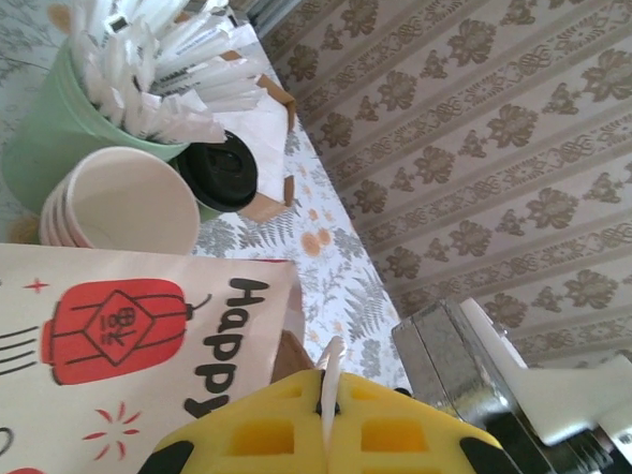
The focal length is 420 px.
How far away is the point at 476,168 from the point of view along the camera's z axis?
0.679 meters

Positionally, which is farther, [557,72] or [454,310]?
[557,72]

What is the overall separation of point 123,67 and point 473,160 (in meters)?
0.578

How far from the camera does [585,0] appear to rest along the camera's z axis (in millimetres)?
546

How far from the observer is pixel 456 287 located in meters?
0.759

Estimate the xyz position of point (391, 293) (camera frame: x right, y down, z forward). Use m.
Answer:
(0.150, 0.113, 0.835)

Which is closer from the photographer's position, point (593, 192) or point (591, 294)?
point (593, 192)

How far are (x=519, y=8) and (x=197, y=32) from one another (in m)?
0.493

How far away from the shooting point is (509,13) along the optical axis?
593 mm

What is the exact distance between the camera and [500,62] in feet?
2.025

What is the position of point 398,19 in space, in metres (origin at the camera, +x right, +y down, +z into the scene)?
(0.134, -0.352, 0.674)

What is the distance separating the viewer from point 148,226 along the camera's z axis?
326 mm

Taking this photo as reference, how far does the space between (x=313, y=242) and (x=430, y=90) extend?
1.031ft

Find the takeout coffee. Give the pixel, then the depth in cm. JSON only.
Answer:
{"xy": [219, 174], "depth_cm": 38.4}

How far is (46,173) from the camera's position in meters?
0.331

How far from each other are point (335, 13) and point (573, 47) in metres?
0.381

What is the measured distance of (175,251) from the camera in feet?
0.967
